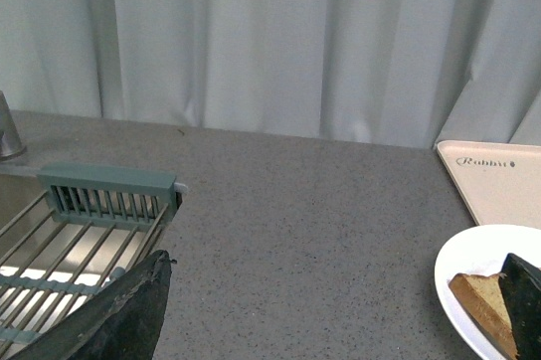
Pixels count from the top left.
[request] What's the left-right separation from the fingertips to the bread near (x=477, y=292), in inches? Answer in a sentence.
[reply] The left/right displacement of the bread near (x=477, y=292) relative to the tool tip is 6.3 in to the right.
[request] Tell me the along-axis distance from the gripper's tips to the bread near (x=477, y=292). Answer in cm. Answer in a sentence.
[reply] The approach depth from the fingertips to the bread near (x=477, y=292) is about 19.2 cm.
